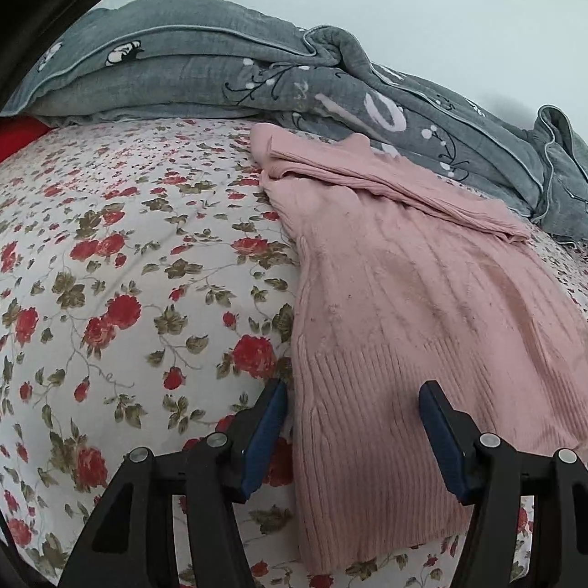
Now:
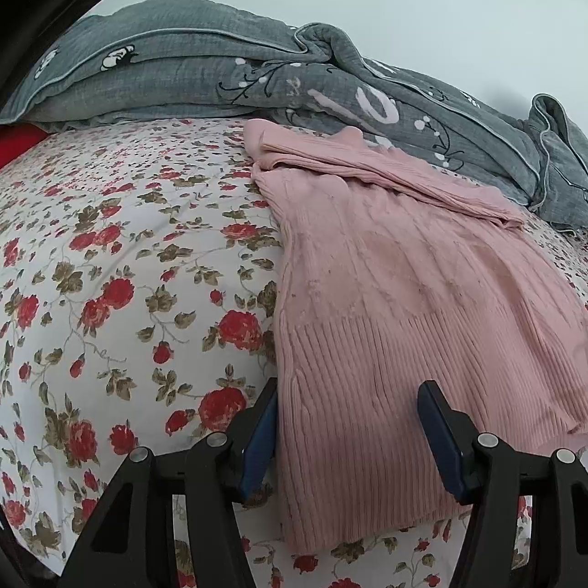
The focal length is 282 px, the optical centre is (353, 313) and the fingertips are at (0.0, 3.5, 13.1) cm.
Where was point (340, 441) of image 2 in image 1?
[359, 467]
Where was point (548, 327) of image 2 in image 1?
[552, 345]
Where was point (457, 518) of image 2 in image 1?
[464, 534]
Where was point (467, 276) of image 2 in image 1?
[478, 297]
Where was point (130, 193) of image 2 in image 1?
[134, 198]
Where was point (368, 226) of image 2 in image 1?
[381, 244]
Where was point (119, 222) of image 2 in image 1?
[123, 231]
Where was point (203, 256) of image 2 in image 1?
[214, 273]
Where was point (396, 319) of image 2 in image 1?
[412, 344]
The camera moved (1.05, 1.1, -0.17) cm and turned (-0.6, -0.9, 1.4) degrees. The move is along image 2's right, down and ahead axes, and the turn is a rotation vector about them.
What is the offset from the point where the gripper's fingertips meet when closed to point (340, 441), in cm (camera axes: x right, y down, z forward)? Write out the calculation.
Same point in image 1: (359, 467)
Lens distortion: too large to triangulate
Depth: about 9.8 cm
Right of the camera: about -0.5 cm
Down from the camera: about 4.8 cm
From the fingertips = (right, down, depth) - fingertips = (-0.5, 4.8, 9.8) - (0.0, 3.5, 13.1) = (-0.5, 1.3, -3.3) cm
Between the fingers? maybe
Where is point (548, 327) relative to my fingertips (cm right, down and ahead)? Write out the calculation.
Same point in image 1: (552, 345)
Lens distortion: too large to triangulate
Depth: about 17.6 cm
Right of the camera: about 14.8 cm
Down from the camera: about 1.0 cm
From the fingertips = (right, down, depth) - fingertips = (14.8, 1.0, 17.6) - (0.0, 3.5, 13.1) = (14.8, -2.5, 4.5) cm
Between the fingers? no
